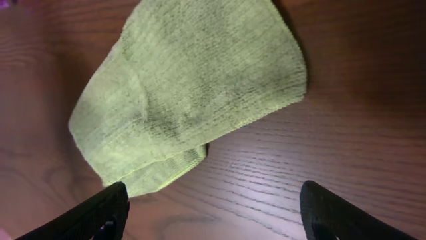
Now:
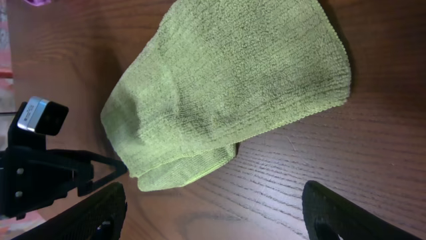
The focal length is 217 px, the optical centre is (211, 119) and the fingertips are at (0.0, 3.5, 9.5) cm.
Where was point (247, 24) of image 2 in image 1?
[207, 26]
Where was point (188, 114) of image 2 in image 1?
[156, 117]
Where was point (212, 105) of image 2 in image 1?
[179, 107]
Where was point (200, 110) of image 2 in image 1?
[168, 113]
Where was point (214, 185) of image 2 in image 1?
[187, 188]
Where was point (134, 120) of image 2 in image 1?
[103, 127]
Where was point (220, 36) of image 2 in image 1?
[183, 38]
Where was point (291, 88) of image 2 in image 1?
[252, 87]
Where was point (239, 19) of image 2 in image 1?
[200, 21]
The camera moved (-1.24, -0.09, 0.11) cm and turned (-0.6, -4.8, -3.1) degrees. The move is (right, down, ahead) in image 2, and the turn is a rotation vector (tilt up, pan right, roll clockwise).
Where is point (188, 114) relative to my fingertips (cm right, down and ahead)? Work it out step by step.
Match in image 1: (156, 117)
Lens distortion: small
Without the rotation = (156, 117) rotated by (0.6, 4.8, 3.1) degrees = (175, 112)
Parallax in x = 175 − 188 = -13 px
Pixels from centre = 175 − 211 = -36 px
Depth = (focal length × move right − pixels from centre × move ahead) ÷ parallax = (217 × (-1.24) − (-36) × 0.11) ÷ (-13) = (-269.08 − (-3.96)) ÷ (-13) = -265.12 ÷ (-13) = 20.4 cm
Right of the camera = (x − centre x) × depth ÷ focal length = (188 − 211) × 20.4 ÷ 217 = -2.2 cm
Down from the camera = (y − centre y) × depth ÷ focal length = (114 − 119) × 20.4 ÷ 217 = -0.5 cm
From the fingertips = (right, down, depth) − fingertips = (-2.2, -0.5, 20.4) − (0.0, 3.5, 9.5) = (-2.2, -4.0, 10.9) cm
Is that point where the fingertips would close? no
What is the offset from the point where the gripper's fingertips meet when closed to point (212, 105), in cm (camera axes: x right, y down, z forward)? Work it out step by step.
Match in image 1: (179, 107)
Lens distortion: small
Without the rotation = (179, 107) rotated by (0.6, 4.8, 3.1) degrees = (198, 104)
Parallax in x = 198 − 212 = -14 px
Pixels from centre = 198 − 211 = -13 px
Depth = (focal length × move right − pixels from centre × move ahead) ÷ parallax = (217 × (-1.24) − (-13) × 0.11) ÷ (-14) = (-269.08 − (-1.43)) ÷ (-14) = -267.65 ÷ (-14) = 19.1 cm
Right of the camera = (x − centre x) × depth ÷ focal length = (212 − 211) × 19.1 ÷ 217 = 0.1 cm
Down from the camera = (y − centre y) × depth ÷ focal length = (105 − 119) × 19.1 ÷ 217 = -1.2 cm
From the fingertips = (right, down, depth) − fingertips = (0.1, -1.2, 19.1) − (0.0, 3.5, 9.5) = (0.1, -4.7, 9.6) cm
Is that point where the fingertips would close? no
